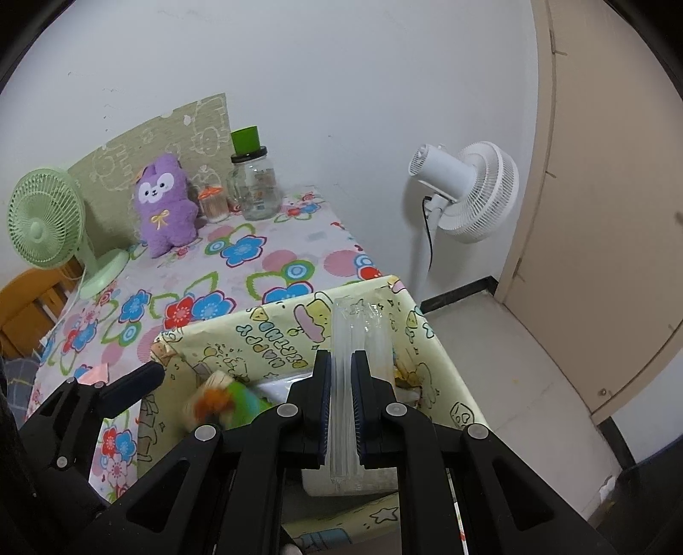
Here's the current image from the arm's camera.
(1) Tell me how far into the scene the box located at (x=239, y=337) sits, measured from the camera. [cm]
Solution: Looks like 18.2 centimeters.
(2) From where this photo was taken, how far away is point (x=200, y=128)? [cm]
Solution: 44.7 centimeters from the camera.
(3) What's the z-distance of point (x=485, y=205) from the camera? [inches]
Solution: Roughly 19.8 inches.
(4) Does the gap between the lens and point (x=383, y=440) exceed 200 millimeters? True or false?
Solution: False.
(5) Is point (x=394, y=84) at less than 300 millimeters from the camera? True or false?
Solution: False.
